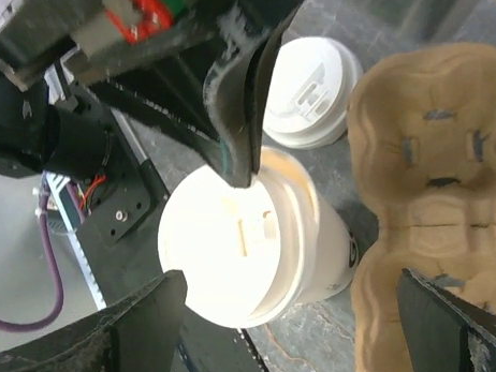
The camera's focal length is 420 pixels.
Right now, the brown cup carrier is 7.4 inches from the gripper tips.
